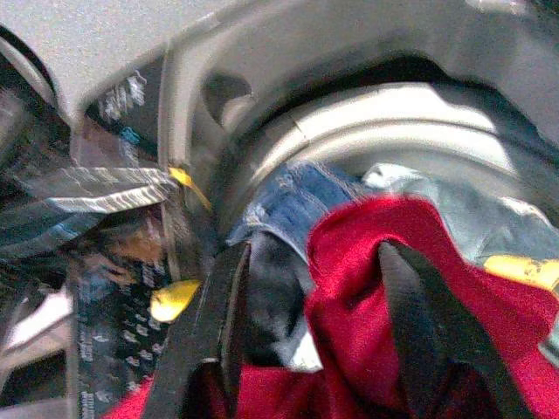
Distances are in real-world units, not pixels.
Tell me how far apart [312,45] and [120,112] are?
18.0 cm

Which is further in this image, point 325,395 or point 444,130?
point 444,130

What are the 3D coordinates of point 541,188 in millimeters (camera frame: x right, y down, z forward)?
(249, -15, 336)

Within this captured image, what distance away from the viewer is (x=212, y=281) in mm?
84

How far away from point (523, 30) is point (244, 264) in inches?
11.66

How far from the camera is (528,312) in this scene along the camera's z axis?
0.109 meters

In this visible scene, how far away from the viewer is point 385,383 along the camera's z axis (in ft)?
0.316

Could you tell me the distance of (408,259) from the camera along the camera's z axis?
91 millimetres

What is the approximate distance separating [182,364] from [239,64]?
0.961ft

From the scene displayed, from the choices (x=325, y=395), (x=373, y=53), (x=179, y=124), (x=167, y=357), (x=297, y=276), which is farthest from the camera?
(x=373, y=53)

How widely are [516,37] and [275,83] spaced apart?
0.653 ft

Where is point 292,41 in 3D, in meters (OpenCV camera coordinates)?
(0.011, -0.148, 0.322)

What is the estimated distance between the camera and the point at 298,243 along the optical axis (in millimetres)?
207

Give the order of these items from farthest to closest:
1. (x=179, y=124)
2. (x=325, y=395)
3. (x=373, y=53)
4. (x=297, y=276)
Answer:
(x=373, y=53)
(x=179, y=124)
(x=297, y=276)
(x=325, y=395)

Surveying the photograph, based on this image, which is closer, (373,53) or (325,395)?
(325,395)

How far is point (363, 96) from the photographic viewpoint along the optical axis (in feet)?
1.245

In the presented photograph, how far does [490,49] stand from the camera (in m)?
0.292

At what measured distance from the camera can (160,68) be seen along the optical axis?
306 mm

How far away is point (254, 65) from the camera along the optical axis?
1.056 feet

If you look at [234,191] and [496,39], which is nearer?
[496,39]

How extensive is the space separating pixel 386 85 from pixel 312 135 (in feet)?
0.305

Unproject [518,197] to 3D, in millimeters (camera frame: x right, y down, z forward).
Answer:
(239, -7, 354)

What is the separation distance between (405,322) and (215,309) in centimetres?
4.6
